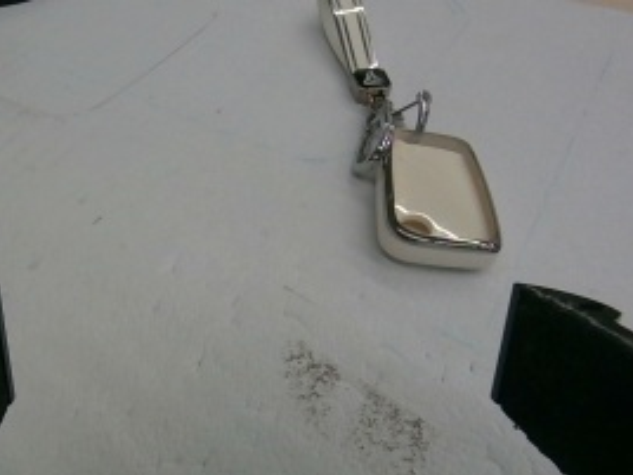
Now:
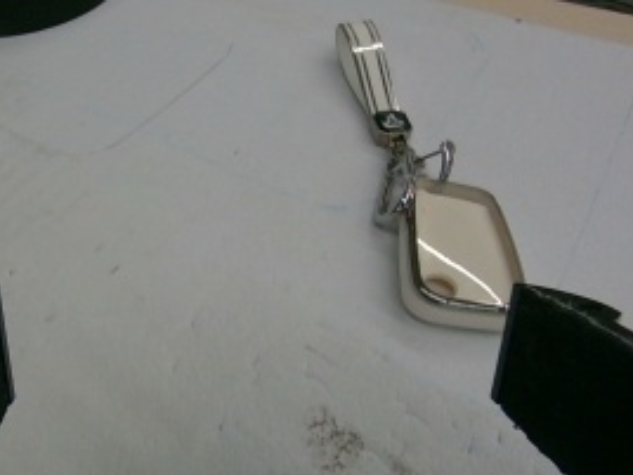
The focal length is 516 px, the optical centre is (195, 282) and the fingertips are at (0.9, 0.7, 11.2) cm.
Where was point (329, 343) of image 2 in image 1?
[307, 284]
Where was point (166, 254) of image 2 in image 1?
[148, 204]
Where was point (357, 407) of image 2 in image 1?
[334, 342]
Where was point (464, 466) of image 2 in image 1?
[436, 394]
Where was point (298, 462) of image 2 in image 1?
[275, 392]
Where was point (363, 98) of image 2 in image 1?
[344, 57]
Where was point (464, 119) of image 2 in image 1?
[441, 75]
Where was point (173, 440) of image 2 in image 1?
[153, 375]
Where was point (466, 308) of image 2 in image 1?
[440, 244]
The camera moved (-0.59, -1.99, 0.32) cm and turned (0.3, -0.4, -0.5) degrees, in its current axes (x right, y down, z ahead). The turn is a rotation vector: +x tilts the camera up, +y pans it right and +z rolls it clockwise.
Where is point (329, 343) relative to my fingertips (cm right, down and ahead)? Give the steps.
In image 1: (307, 284)
Lens distortion: small
Corrected for the turn = (307, 284) rotated by (-0.3, 0.4, 0.5) degrees = (311, 288)
Parallax in y = 288 − 343 = -55 px
Pixels from centre = 288 − 282 = 6 px
Depth = (focal length × move down − pixels from centre × move ahead) ÷ parallax = (516 × (-1.99) − 6 × 0.32) ÷ (-55) = (-1026.84 − 1.92) ÷ (-55) = -1028.76 ÷ (-55) = 18.7 cm
Right of the camera = (x − centre x) × depth ÷ focal length = (329 − 195) × 18.7 ÷ 516 = 4.9 cm
Down from the camera = (y − centre y) × depth ÷ focal length = (343 − 282) × 18.7 ÷ 516 = 2.2 cm
From the fingertips = (right, down, depth) − fingertips = (4.9, 2.2, 18.7) − (0.9, 0.7, 11.2) = (4.0, 1.5, 7.5) cm
Between the fingers? no
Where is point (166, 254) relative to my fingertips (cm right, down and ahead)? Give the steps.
In image 1: (148, 204)
Lens distortion: small
Corrected for the turn = (148, 204) rotated by (-0.3, 0.4, 0.5) degrees = (152, 206)
Parallax in y = 206 − 254 = -48 px
Pixels from centre = 206 − 282 = -76 px
Depth = (focal length × move down − pixels from centre × move ahead) ÷ parallax = (516 × (-1.99) − (-76) × 0.32) ÷ (-48) = (-1026.84 − (-24.32)) ÷ (-48) = -1002.52 ÷ (-48) = 20.9 cm
Right of the camera = (x − centre x) × depth ÷ focal length = (166 − 195) × 20.9 ÷ 516 = -1.2 cm
Down from the camera = (y − centre y) × depth ÷ focal length = (254 − 282) × 20.9 ÷ 516 = -1.1 cm
From the fingertips = (right, down, depth) − fingertips = (-1.2, -1.1, 20.9) − (0.9, 0.7, 11.2) = (-2.1, -1.8, 9.7) cm
Between the fingers? no
